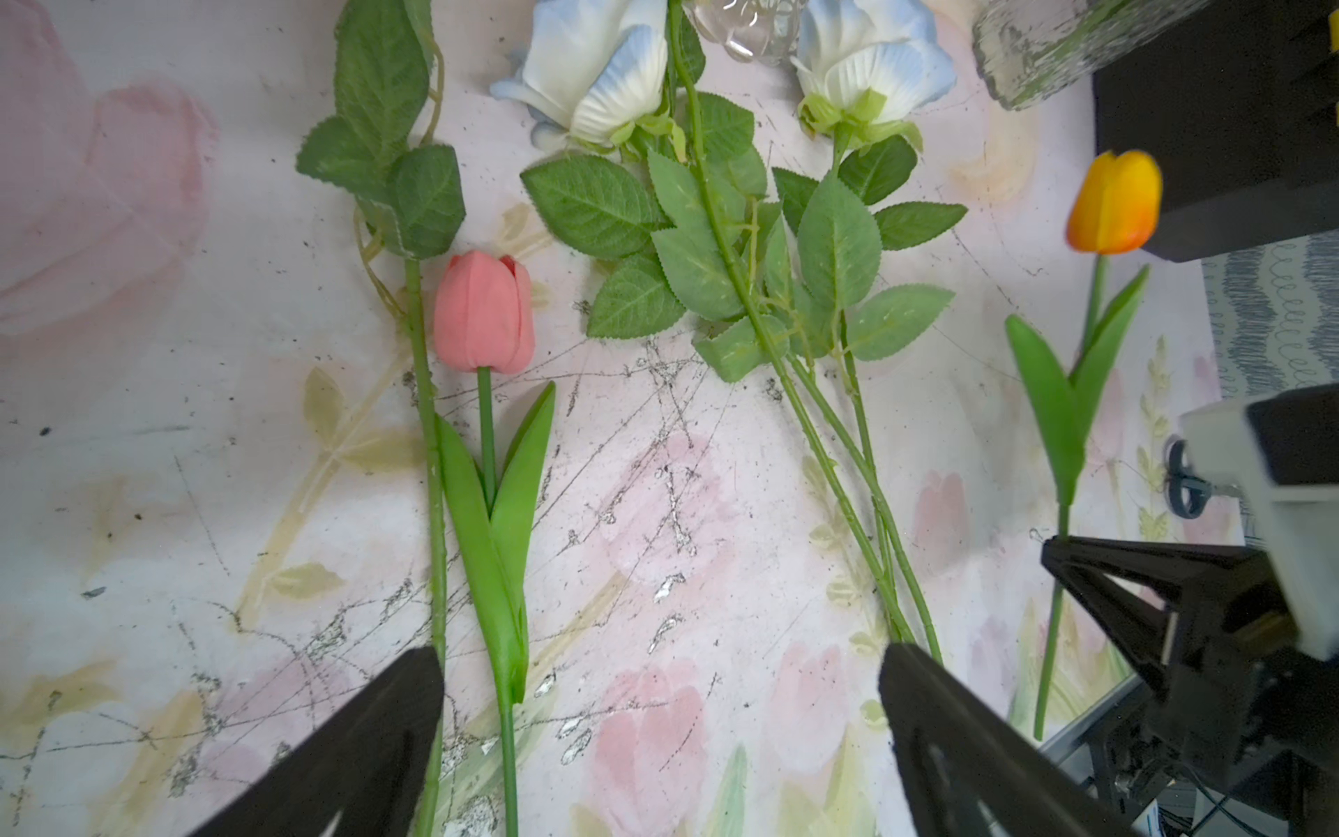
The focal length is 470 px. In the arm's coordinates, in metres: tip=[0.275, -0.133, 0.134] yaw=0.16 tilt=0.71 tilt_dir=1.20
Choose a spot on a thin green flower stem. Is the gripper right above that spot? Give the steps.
Thin green flower stem: pixel (420, 356)
Going straight down, the gripper lands at: (552, 566)
Error right in the picture: about -0.054 m
Error up in the picture: about 0.079 m
Picture right, in the arm's axes = (cos(yaw), sin(yaw)) = (cos(0.16), sin(0.16)) = (0.987, 0.159)
Picture up, in the arm's axes = (-sin(yaw), cos(yaw)) = (-0.159, 0.987)
Move = error right * picture right + error up * picture up = -0.054 * (0.987, 0.159) + 0.079 * (-0.159, 0.987) = (-0.066, 0.069) m
Goal = tip + move = (0.275, -0.133) + (-0.066, 0.069) = (0.209, -0.064) m
Length of the move = sqrt((-0.066)^2 + 0.069^2) = 0.095 m
Lined up (within 0.02 m)? 0.095 >= 0.02, so no
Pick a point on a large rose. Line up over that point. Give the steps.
Large rose: pixel (593, 71)
Going straight down, the gripper lands at: (552, 566)
Error right in the picture: about 0.001 m
Error up in the picture: about 0.177 m
Picture right, in the arm's axes = (cos(yaw), sin(yaw)) = (cos(0.16), sin(0.16)) = (0.987, 0.159)
Picture up, in the arm's axes = (-sin(yaw), cos(yaw)) = (-0.159, 0.987)
Move = error right * picture right + error up * picture up = 0.001 * (0.987, 0.159) + 0.177 * (-0.159, 0.987) = (-0.027, 0.175) m
Goal = tip + move = (0.275, -0.133) + (-0.027, 0.175) = (0.248, 0.042) m
Length of the move = sqrt((-0.027)^2 + 0.175^2) = 0.177 m
Lined up already (within 0.02 m)? 0.177 >= 0.02, so no
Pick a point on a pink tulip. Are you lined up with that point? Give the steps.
Pink tulip: pixel (485, 318)
Going straight down, the gripper lands at: (552, 566)
Error right in the picture: about -0.032 m
Error up in the picture: about 0.089 m
Picture right, in the arm's axes = (cos(yaw), sin(yaw)) = (cos(0.16), sin(0.16)) = (0.987, 0.159)
Picture up, in the arm's axes = (-sin(yaw), cos(yaw)) = (-0.159, 0.987)
Move = error right * picture right + error up * picture up = -0.032 * (0.987, 0.159) + 0.089 * (-0.159, 0.987) = (-0.046, 0.083) m
Goal = tip + move = (0.275, -0.133) + (-0.046, 0.083) = (0.229, -0.050) m
Length of the move = sqrt((-0.046)^2 + 0.083^2) = 0.095 m
Lined up (within 0.02 m)? 0.095 >= 0.02, so no
